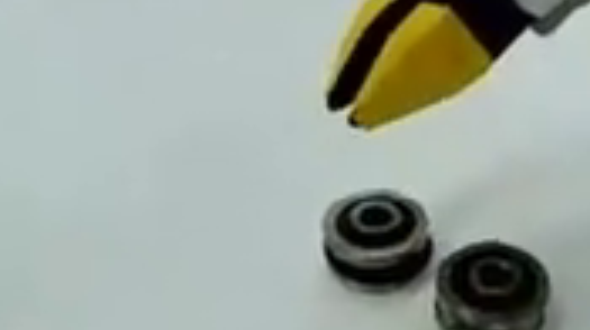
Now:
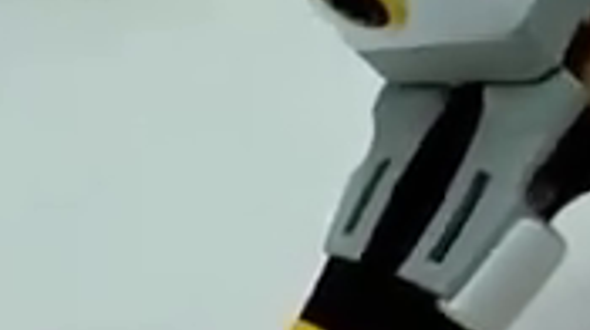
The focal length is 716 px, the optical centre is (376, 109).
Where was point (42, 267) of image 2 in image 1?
[222, 39]
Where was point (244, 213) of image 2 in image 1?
hidden
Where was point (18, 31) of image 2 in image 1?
out of view
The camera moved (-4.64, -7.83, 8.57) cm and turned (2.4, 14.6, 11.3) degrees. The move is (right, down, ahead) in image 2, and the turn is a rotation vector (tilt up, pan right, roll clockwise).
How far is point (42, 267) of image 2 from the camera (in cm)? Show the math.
Match in image 1: (222, 39)
Lens distortion: too large to triangulate
Depth: about 34.0 cm
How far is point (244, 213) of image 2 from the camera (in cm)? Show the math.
Match in image 1: hidden, so can't triangulate
Depth: about 37.0 cm
